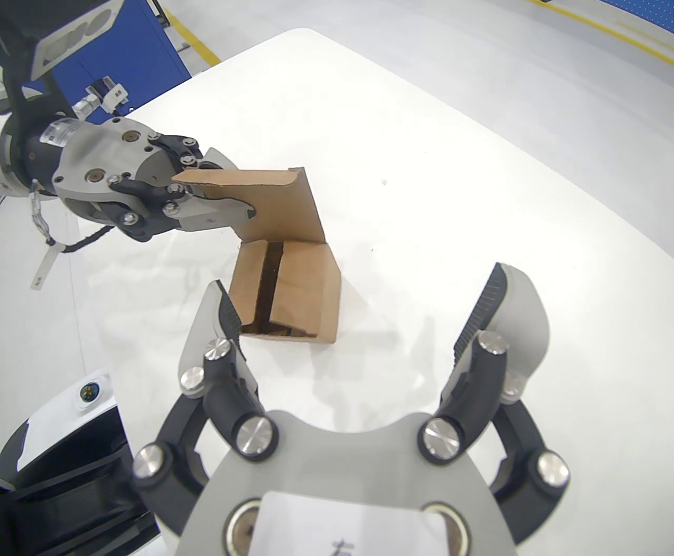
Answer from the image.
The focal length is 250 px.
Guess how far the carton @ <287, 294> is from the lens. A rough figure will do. 19 cm
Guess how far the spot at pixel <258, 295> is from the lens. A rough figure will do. 20 cm
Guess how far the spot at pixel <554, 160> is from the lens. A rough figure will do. 119 cm
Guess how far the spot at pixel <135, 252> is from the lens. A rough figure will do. 34 cm
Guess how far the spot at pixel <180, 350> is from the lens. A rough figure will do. 27 cm
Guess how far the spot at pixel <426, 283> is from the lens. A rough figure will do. 28 cm
